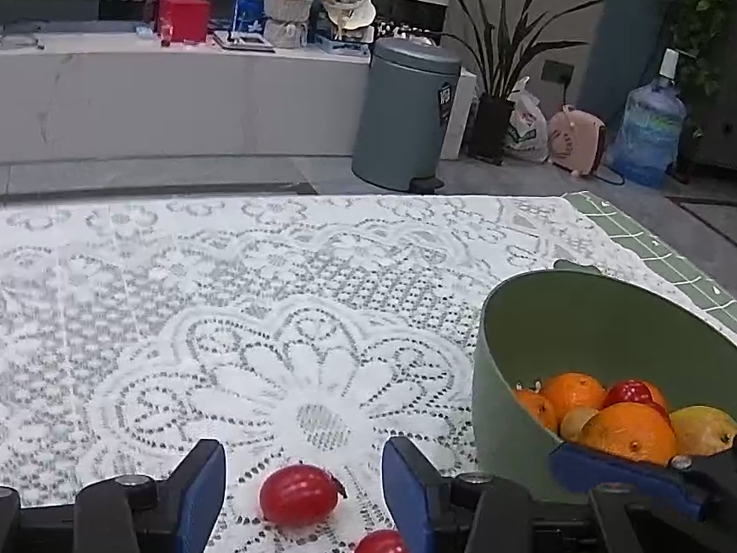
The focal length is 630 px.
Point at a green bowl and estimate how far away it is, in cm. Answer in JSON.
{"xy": [545, 323], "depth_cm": 37.8}
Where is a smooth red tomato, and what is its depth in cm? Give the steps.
Pixel: (297, 495)
Endpoints: (259, 495), (344, 495)
Span in the image = 344 - 259 = 85 px
Real span ≈ 4.0 cm
Distance from the camera = focal length × real span / span in the image = 630 × 4.0 / 85 = 29.6 cm
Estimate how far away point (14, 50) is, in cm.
142.9
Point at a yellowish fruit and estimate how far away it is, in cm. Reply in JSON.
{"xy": [705, 430], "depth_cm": 28.4}
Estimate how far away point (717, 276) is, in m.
1.714
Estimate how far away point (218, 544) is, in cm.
27.2
